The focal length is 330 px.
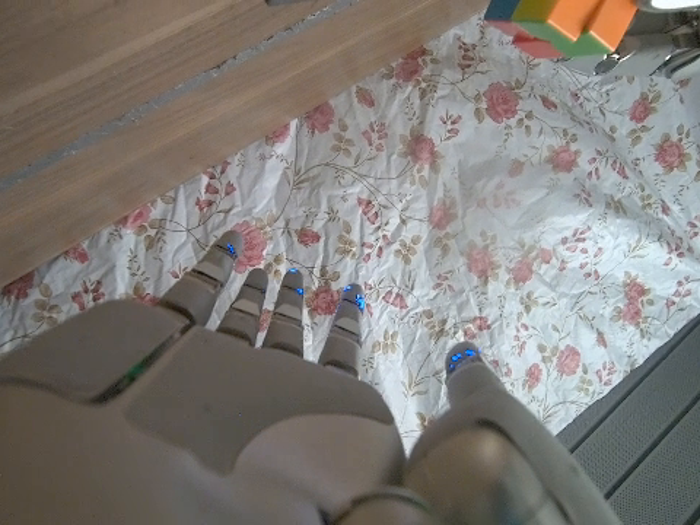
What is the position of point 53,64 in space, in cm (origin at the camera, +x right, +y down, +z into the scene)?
(-19.5, -12.0, 20.0)

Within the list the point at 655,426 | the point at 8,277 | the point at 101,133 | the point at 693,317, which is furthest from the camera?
the point at 655,426

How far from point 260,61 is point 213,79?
57mm

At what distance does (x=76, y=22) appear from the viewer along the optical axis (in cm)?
18.6

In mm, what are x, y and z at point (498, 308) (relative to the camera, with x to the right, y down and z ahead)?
(292, 87, 686)

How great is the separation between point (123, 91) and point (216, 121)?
158mm

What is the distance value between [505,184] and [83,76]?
68.0 centimetres

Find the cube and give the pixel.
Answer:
(569, 18)

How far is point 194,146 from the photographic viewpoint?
43.8cm

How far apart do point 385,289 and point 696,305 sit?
2.548 feet

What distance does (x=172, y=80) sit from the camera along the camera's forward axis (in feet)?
0.950

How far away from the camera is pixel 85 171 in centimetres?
32.2

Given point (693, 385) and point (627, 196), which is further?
point (693, 385)

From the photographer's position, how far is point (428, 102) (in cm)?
66.3

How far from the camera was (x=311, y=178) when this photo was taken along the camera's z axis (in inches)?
23.87

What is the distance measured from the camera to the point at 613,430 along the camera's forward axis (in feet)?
4.480

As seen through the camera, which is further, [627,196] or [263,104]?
[627,196]

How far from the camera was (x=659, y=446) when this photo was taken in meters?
1.388
